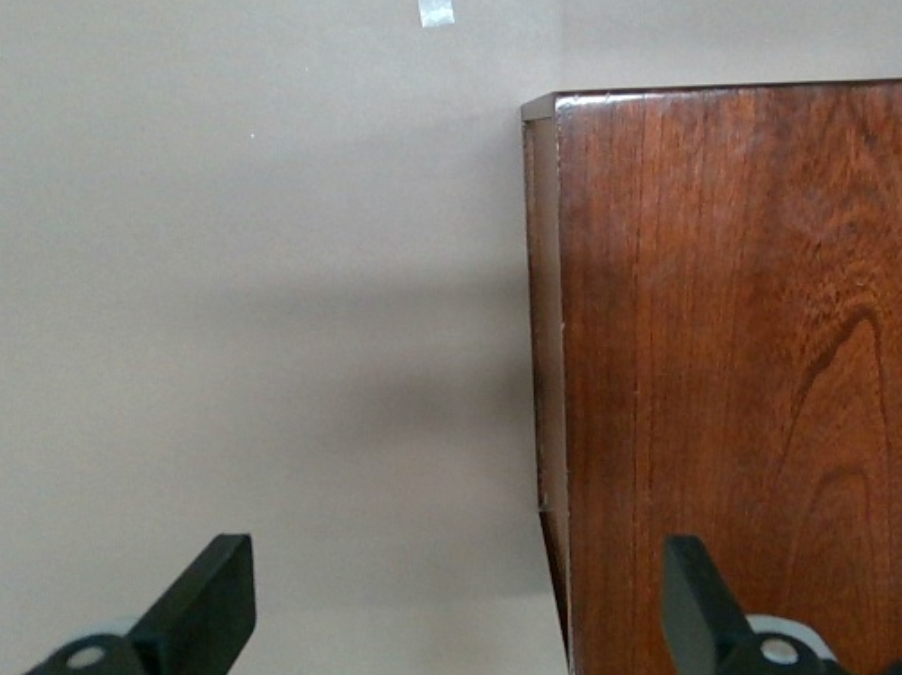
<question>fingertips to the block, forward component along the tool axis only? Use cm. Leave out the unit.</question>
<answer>19.0</answer>
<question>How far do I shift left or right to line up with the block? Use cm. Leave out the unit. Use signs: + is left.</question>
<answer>-15.3</answer>
